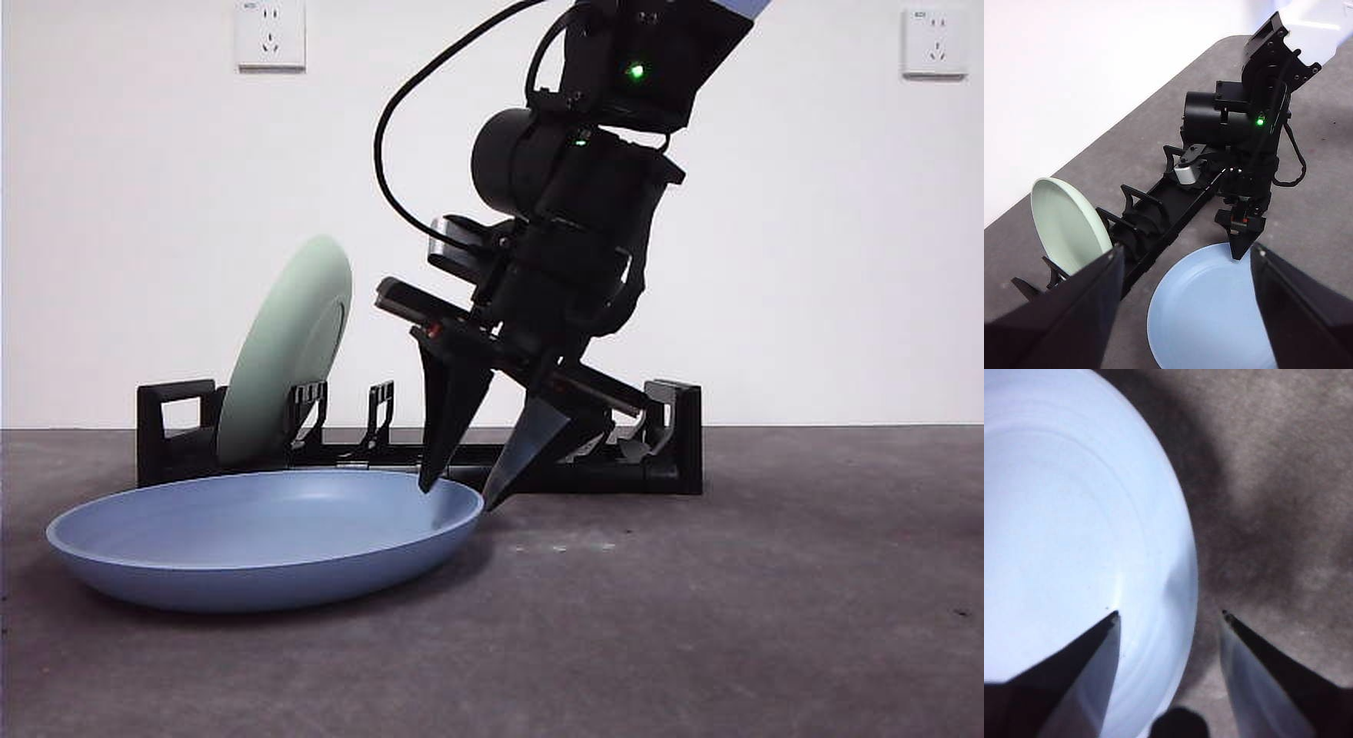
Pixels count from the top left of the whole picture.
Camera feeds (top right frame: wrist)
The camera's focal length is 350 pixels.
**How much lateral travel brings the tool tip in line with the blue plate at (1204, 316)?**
right 0.023 m

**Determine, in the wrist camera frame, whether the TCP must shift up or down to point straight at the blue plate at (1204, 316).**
down

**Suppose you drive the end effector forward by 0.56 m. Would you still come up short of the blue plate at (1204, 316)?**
nope

